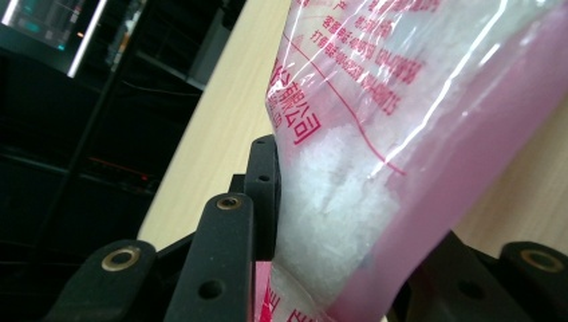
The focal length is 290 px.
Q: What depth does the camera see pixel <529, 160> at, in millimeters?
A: 134 mm
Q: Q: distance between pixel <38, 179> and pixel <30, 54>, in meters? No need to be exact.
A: 0.58 m
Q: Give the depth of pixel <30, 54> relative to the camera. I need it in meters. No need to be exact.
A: 1.34 m
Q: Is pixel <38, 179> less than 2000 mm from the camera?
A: yes
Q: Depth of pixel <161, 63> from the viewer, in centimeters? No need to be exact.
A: 150 cm
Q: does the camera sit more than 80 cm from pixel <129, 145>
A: yes
